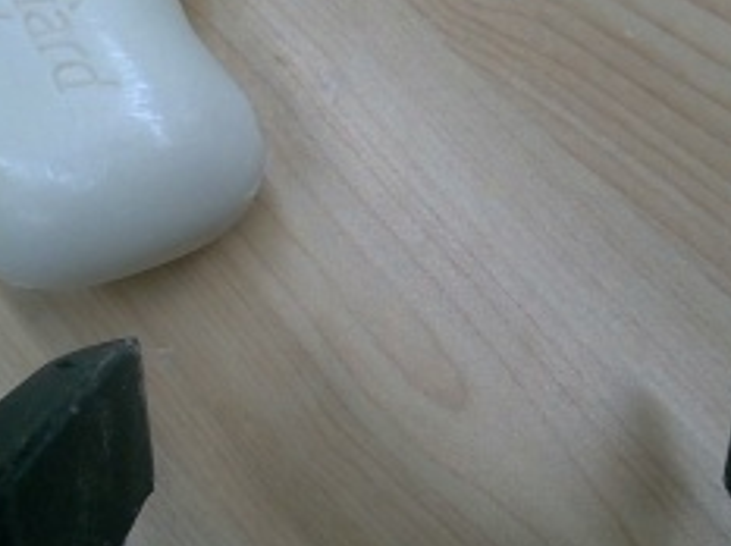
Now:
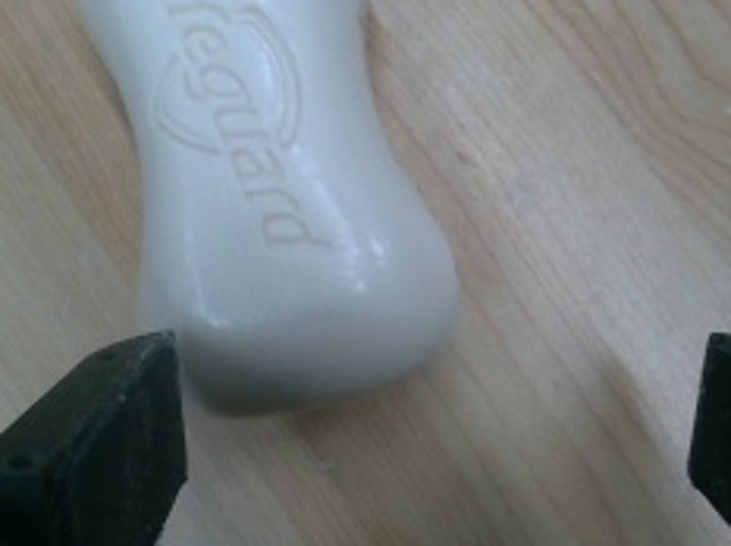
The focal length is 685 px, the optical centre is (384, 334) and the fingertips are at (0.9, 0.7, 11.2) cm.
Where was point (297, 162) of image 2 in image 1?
[84, 17]
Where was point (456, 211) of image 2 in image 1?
[276, 104]
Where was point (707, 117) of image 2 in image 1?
[498, 2]
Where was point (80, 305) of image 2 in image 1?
out of view
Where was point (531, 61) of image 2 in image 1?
out of view
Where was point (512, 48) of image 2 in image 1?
out of view
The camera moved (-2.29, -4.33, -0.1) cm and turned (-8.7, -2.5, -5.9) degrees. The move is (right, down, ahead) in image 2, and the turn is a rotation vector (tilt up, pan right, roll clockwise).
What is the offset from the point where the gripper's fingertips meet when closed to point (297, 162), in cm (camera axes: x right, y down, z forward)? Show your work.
Match in image 1: (84, 17)
Lens distortion: small
Without the rotation = (84, 17) rotated by (8.7, 2.5, 5.9) degrees = (135, -144)
Disparity in y = -144 - 162 = -306 px
Pixels from centre = -144 - 334 = -478 px
Depth = (focal length * move down - pixels from centre * move ahead) / disparity = (685 * (-4.33) - (-478) * (-0.1)) / (-306) = (-2966.05 - 47.8) / (-306) = -3013.85 / (-306) = 9.8 cm
Right of the camera = (x - centre x) * depth / focal length = (297 - 384) * 9.8 / 685 = -1.2 cm
Down from the camera = (y - centre y) * depth / focal length = (162 - 334) * 9.8 / 685 = -2.5 cm
From the fingertips = (right, down, depth) - fingertips = (-1.2, -2.5, 9.8) - (0.9, 0.7, 11.2) = (-2.1, -3.2, -1.4) cm
Between the fingers? no
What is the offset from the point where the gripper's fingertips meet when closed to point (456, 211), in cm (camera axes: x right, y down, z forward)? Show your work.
Match in image 1: (276, 104)
Lens distortion: small
Without the rotation = (276, 104) rotated by (8.7, 2.5, 5.9) degrees = (331, -26)
Disparity in y = -26 - 211 = -237 px
Pixels from centre = -26 - 334 = -360 px
Depth = (focal length * move down - pixels from centre * move ahead) / disparity = (685 * (-4.33) - (-360) * (-0.1)) / (-237) = (-2966.05 - 36) / (-237) = -3002.05 / (-237) = 12.7 cm
Right of the camera = (x - centre x) * depth / focal length = (456 - 384) * 12.7 / 685 = 1.3 cm
Down from the camera = (y - centre y) * depth / focal length = (211 - 334) * 12.7 / 685 = -2.3 cm
From the fingertips = (right, down, depth) - fingertips = (1.3, -2.3, 12.7) - (0.9, 0.7, 11.2) = (0.4, -3.0, 1.5) cm
Between the fingers? no
